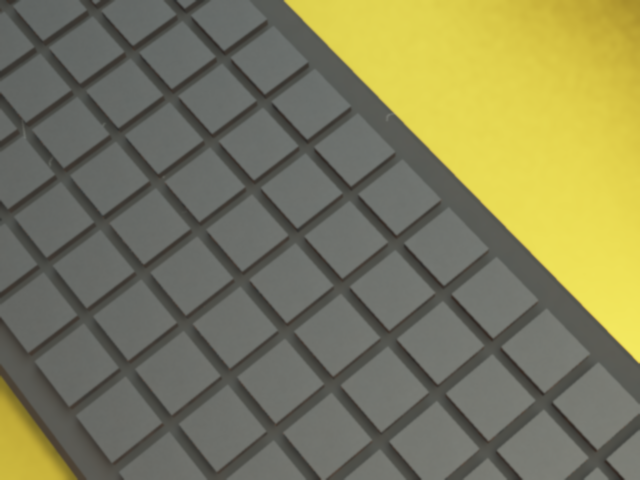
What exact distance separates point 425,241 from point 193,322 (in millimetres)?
66

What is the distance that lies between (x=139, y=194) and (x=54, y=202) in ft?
0.077

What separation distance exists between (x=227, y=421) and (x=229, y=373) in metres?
0.014

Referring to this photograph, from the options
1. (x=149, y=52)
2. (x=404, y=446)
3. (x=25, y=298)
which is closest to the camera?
(x=404, y=446)

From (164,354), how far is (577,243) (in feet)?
0.389

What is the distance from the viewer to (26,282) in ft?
1.067

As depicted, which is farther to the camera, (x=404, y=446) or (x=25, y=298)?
(x=25, y=298)

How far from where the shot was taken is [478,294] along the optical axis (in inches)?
12.34

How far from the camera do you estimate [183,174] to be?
1.087 feet

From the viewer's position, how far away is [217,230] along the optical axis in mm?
324

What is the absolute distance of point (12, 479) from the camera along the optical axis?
0.319 m

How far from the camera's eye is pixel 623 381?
1.003 feet

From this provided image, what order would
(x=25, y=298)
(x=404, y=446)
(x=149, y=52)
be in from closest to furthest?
1. (x=404, y=446)
2. (x=25, y=298)
3. (x=149, y=52)

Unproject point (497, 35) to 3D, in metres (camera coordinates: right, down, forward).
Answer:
(0.054, -0.062, 0.362)

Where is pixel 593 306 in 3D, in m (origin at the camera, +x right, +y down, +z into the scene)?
(0.075, 0.018, 0.328)

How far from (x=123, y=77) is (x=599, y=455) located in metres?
0.168

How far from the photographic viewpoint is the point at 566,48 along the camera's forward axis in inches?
14.11

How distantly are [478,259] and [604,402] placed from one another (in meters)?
0.050

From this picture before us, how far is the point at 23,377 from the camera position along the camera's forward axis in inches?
12.41

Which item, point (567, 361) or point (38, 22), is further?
point (38, 22)

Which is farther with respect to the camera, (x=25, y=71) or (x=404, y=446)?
(x=25, y=71)

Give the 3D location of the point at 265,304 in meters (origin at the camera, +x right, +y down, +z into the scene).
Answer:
(-0.015, 0.017, 0.319)

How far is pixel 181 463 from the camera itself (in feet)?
0.988
